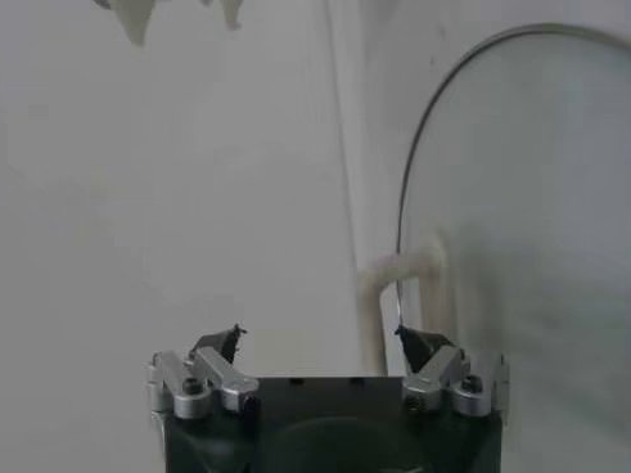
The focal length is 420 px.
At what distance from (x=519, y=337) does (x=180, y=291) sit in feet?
1.458

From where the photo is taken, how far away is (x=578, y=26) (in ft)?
0.490

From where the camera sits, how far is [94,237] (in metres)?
0.534

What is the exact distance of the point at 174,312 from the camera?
545mm

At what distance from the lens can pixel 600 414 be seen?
0.154m

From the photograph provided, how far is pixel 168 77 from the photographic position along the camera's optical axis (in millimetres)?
563

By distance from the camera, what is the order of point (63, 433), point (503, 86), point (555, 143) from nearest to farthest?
1. point (555, 143)
2. point (503, 86)
3. point (63, 433)

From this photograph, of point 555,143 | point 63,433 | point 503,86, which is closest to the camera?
point 555,143

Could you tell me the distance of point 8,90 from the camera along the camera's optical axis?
52.7 centimetres

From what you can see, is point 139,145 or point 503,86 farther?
point 139,145

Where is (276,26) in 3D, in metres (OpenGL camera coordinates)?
(-0.054, 0.293, -0.587)

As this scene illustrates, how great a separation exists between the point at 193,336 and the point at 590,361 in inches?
18.79

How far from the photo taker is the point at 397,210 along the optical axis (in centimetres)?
34.8

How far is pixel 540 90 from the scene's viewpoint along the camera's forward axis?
17.1cm

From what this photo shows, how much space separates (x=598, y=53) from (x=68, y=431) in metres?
0.628

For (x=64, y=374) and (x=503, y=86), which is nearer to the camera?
(x=503, y=86)

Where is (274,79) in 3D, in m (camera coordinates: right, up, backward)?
(-0.058, 0.219, -0.587)

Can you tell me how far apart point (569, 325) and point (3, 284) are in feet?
1.977

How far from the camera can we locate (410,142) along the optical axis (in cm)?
31.0

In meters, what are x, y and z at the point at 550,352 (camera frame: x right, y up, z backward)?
(0.097, -0.048, -0.178)

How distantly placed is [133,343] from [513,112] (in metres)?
0.510

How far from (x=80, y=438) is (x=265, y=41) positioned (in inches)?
22.73

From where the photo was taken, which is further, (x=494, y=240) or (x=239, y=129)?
(x=239, y=129)
